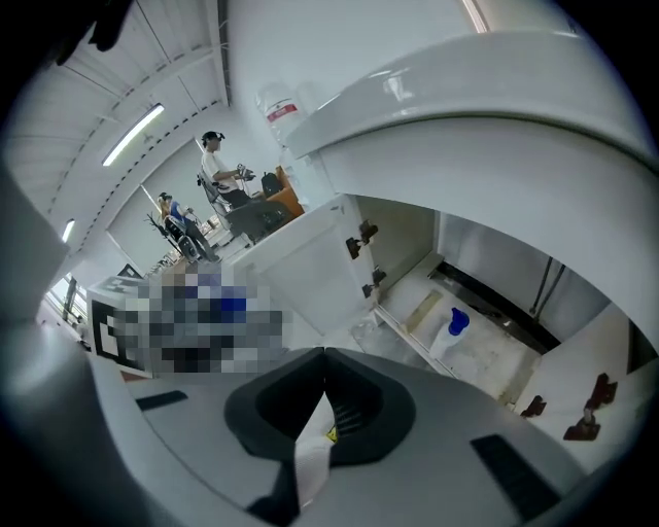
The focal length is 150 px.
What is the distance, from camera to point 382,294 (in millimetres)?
608

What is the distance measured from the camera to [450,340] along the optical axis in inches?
11.53

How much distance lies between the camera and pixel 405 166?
0.14 m

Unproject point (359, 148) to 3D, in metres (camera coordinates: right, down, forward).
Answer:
(0.041, -0.157, 0.172)

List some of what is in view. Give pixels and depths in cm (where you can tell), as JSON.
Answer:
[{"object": "cabinet bottle", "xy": [451, 332], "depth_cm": 29.0}, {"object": "thin white packet", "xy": [310, 455]}]

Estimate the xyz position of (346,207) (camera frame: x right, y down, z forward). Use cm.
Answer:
(3.7, -12.9, 31.4)

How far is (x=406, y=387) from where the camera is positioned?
0.06 metres

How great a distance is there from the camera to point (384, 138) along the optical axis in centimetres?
13.3

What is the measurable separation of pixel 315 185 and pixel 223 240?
9.349 ft

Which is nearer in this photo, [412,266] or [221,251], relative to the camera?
[412,266]

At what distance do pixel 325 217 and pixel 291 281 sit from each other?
15.8cm

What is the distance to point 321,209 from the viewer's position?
0.29 metres

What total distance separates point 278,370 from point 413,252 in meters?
0.64

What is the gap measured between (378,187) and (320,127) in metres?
0.11

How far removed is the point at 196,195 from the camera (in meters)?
2.72

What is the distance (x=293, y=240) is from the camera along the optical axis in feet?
0.98

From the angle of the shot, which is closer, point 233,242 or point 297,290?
point 297,290

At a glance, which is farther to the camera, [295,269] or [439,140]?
[295,269]
